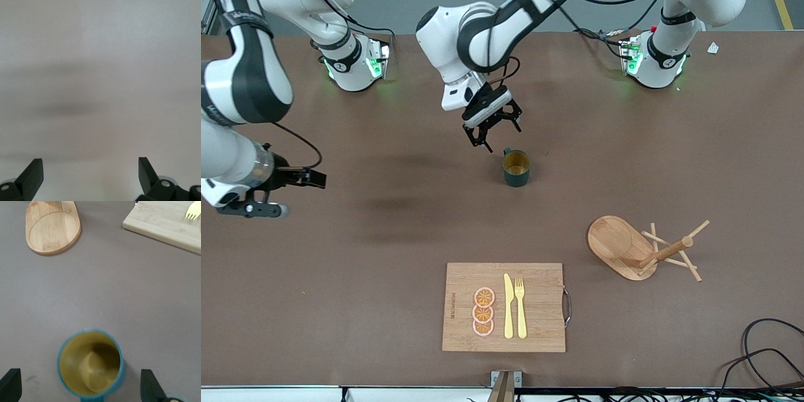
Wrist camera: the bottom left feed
Q: How far are the gripper fingertips from the cup at column 91, row 367, in mm? Leave out the unit.
A: 172
